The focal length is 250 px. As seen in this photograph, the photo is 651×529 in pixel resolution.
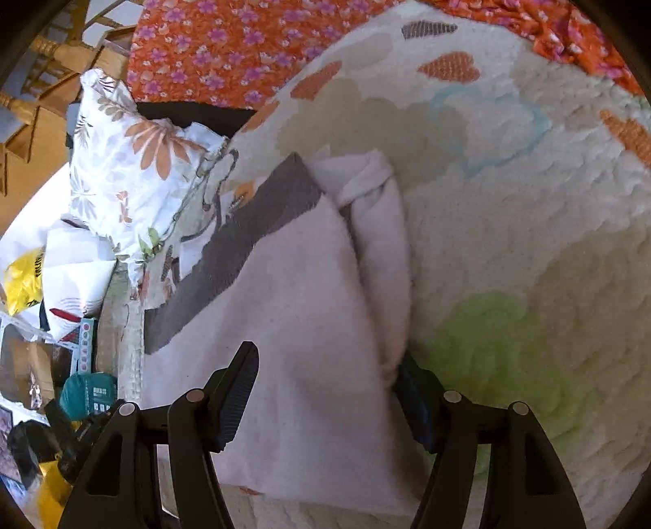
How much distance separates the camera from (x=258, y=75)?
330 mm

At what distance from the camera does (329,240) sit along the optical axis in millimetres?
136

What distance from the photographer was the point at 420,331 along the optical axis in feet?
0.338

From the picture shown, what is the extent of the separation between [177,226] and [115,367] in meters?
0.515

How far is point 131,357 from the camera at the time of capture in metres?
0.424

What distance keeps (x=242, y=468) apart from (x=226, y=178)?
32.8cm

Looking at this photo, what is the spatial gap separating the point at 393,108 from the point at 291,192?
105mm

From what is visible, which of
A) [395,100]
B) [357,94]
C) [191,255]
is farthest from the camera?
[191,255]

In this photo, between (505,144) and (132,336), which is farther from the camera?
(132,336)

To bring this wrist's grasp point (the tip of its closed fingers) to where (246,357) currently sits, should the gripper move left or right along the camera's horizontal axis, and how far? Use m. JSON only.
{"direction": "left", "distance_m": 0.033}

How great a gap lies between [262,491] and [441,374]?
130 millimetres

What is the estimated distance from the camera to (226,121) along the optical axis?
38.8 cm

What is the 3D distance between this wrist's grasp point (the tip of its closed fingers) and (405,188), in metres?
0.100

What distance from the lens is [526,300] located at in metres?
0.076

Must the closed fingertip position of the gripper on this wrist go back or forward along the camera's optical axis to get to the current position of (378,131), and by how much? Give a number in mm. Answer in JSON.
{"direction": "forward", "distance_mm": 28}

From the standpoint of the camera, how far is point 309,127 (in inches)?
8.35

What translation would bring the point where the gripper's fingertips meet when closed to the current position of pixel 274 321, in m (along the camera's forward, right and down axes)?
(0.012, -0.029, -0.013)

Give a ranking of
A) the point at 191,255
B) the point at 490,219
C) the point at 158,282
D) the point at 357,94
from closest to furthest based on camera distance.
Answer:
the point at 490,219
the point at 357,94
the point at 191,255
the point at 158,282

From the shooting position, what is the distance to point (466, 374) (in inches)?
3.33

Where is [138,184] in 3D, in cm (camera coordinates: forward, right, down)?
(35.5, -35.2, -18.2)

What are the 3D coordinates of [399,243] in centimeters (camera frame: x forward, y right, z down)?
(12.2, 3.9, -1.8)

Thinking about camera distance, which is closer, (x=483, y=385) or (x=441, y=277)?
(x=483, y=385)

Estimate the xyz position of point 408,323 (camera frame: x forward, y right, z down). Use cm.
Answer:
(10.6, 3.8, 1.9)

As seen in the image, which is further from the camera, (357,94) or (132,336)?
(132,336)

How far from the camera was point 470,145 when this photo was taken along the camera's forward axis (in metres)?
0.110

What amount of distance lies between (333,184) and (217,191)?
228 mm

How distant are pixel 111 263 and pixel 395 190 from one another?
893 mm
